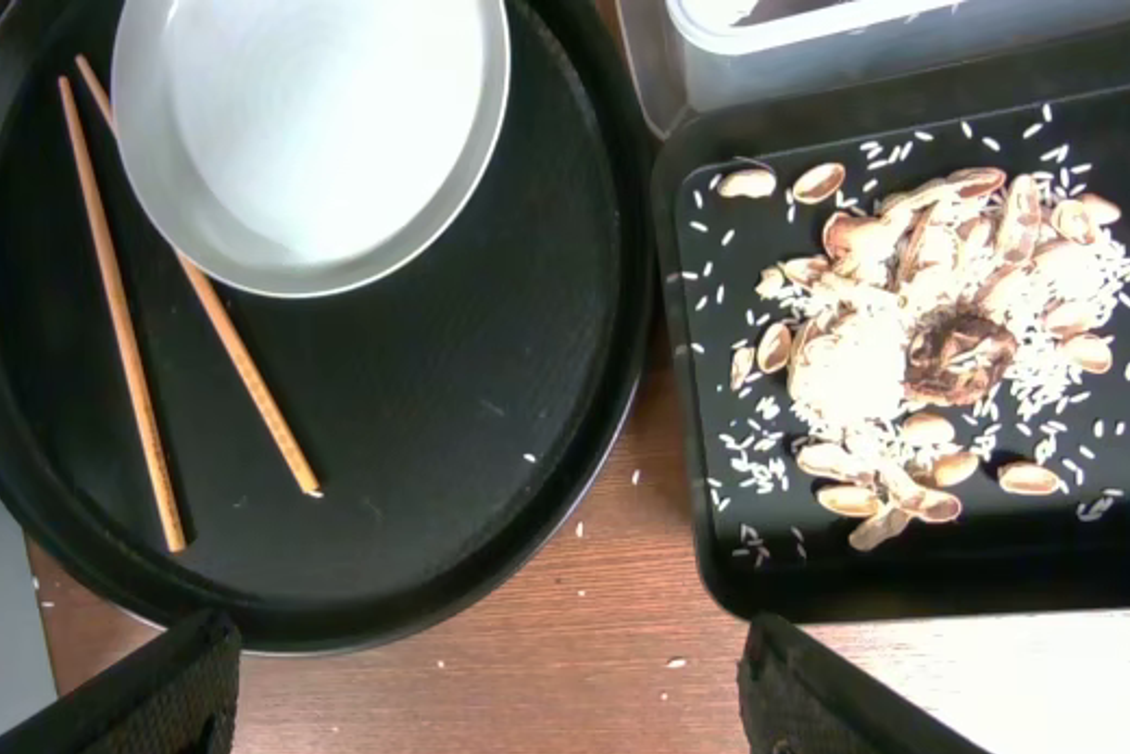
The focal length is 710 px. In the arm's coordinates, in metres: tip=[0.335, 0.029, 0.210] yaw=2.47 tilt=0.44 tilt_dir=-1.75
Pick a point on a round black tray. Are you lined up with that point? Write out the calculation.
Round black tray: pixel (455, 372)
Where the gripper would land: (593, 455)
Gap right in the picture ≈ -0.063 m
Gap up in the picture ≈ 0.032 m
Picture right, in the arm's axes = (cos(yaw), sin(yaw)) = (cos(2.47), sin(2.47)) = (-0.783, 0.622)
Picture up, in the arm's axes = (-sin(yaw), cos(yaw)) = (-0.622, -0.783)
Move = gap right * picture right + gap up * picture up = -0.063 * (-0.783, 0.622) + 0.032 * (-0.622, -0.783) = (0.029, -0.064) m
Target = tip + move = (0.335, 0.029) + (0.029, -0.064) = (0.364, -0.035) m
Length of the move = sqrt(0.029^2 + (-0.064)^2) = 0.070 m
Lined up (within 0.02 m)? 0.070 >= 0.02, so no
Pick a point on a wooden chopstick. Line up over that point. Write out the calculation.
Wooden chopstick: pixel (127, 340)
Where the gripper would land: (593, 455)
Gap right in the picture ≈ -0.231 m
Gap up in the picture ≈ 0.046 m
Picture right, in the arm's axes = (cos(yaw), sin(yaw)) = (cos(2.47), sin(2.47)) = (-0.783, 0.622)
Picture up, in the arm's axes = (-sin(yaw), cos(yaw)) = (-0.622, -0.783)
Move = gap right * picture right + gap up * picture up = -0.231 * (-0.783, 0.622) + 0.046 * (-0.622, -0.783) = (0.152, -0.180) m
Target = tip + move = (0.335, 0.029) + (0.152, -0.180) = (0.487, -0.151) m
Length of the move = sqrt(0.152^2 + (-0.180)^2) = 0.236 m
Already lined up (within 0.02 m)? 0.236 >= 0.02, so no
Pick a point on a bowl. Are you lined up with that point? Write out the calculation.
Bowl: pixel (309, 109)
Where the gripper would land: (593, 455)
Gap right in the picture ≈ -0.132 m
Gap up in the picture ≈ 0.153 m
Picture right, in the arm's axes = (cos(yaw), sin(yaw)) = (cos(2.47), sin(2.47)) = (-0.783, 0.622)
Picture up, in the arm's axes = (-sin(yaw), cos(yaw)) = (-0.622, -0.783)
Move = gap right * picture right + gap up * picture up = -0.132 * (-0.783, 0.622) + 0.153 * (-0.622, -0.783) = (0.008, -0.202) m
Target = tip + move = (0.335, 0.029) + (0.008, -0.202) = (0.343, -0.173) m
Length of the move = sqrt(0.008^2 + (-0.202)^2) = 0.202 m
Lined up (within 0.02 m)? 0.202 >= 0.02, so no
